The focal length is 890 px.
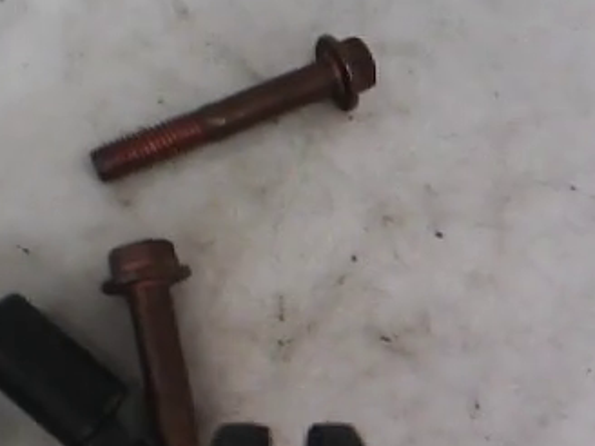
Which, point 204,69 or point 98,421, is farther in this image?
point 204,69

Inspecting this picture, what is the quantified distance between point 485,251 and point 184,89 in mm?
88

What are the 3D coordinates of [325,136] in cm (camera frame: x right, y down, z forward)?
(0.7, -2.2, 23.3)

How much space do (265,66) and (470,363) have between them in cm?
9.3

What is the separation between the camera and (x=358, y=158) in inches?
9.19

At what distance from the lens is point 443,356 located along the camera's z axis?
221 mm

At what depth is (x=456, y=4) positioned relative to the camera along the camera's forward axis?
255 mm

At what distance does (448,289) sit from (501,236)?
0.021m

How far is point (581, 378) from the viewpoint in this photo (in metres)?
0.226

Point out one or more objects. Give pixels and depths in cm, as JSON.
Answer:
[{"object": "white cloth", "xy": [561, 203], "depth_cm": 24.1}, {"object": "lone bolt", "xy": [233, 115], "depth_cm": 22.0}]

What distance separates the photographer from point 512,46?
25.4 cm

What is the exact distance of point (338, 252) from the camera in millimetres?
224

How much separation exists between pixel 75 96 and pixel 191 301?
0.196 ft

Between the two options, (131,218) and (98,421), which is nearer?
(98,421)

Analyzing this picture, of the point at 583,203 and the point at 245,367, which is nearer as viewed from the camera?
the point at 245,367

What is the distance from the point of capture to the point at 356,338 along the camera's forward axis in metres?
0.218

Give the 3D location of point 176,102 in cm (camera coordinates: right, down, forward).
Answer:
(-3.1, -3.1, 22.8)

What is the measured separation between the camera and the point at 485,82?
24.8cm
